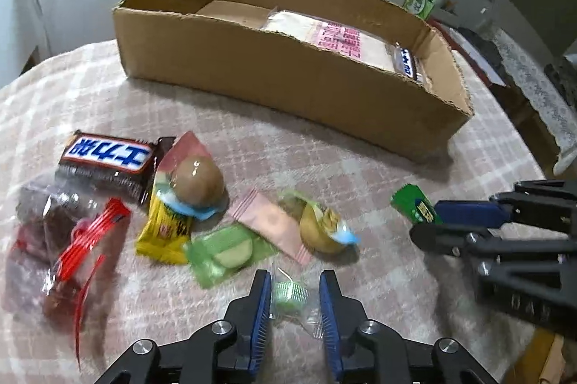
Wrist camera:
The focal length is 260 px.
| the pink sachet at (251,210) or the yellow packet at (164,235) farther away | pink sachet |
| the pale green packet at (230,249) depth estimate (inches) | 4.9 |
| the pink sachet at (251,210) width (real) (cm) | 1.8 |
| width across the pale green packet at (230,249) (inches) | 0.9 |
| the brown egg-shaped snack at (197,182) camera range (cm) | 11.9 |
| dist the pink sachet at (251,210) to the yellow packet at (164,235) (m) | 0.047 |
